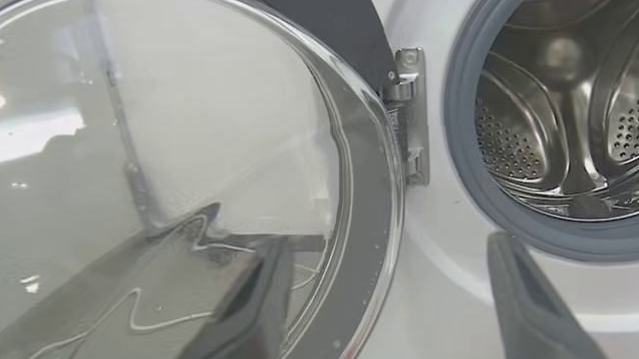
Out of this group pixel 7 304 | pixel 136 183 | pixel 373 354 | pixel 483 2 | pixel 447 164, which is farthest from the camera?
pixel 373 354

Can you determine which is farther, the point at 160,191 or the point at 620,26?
the point at 620,26

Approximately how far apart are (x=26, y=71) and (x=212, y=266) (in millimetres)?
150

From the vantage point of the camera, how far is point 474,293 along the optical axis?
1.749ft

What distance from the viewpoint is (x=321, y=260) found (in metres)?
0.390

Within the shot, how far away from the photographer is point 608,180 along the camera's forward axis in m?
0.804

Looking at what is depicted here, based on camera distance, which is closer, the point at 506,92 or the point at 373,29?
the point at 373,29

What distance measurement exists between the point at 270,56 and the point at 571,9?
0.619m

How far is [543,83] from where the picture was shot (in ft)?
2.590

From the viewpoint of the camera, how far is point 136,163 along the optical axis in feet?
0.973

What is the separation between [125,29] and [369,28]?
194mm

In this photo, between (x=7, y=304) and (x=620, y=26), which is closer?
(x=7, y=304)

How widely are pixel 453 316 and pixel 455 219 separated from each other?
4.72 inches

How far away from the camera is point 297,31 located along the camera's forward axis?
0.314 meters

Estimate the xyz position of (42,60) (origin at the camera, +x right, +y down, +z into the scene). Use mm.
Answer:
(-128, -55, 258)

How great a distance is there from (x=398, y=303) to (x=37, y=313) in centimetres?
38.3

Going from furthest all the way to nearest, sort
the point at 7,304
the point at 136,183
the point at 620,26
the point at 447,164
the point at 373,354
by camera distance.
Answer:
1. the point at 620,26
2. the point at 373,354
3. the point at 447,164
4. the point at 136,183
5. the point at 7,304

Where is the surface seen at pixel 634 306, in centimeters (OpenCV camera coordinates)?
(35.1, 14.2, 49.1)

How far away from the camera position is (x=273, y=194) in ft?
1.162

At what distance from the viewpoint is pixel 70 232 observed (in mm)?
279

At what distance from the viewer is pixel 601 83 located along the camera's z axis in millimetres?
760

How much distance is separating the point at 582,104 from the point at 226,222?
0.690 metres

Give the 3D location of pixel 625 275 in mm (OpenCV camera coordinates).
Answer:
(334, 105, 485)
